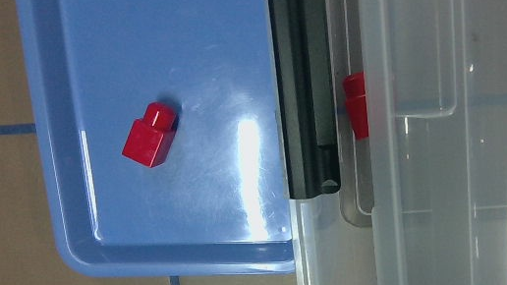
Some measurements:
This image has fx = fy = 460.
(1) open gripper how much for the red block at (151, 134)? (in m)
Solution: The red block at (151, 134): about 0.038 metres.
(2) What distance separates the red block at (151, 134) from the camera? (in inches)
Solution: About 16.7 inches from the camera.
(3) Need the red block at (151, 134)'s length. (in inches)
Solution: around 2.3 inches
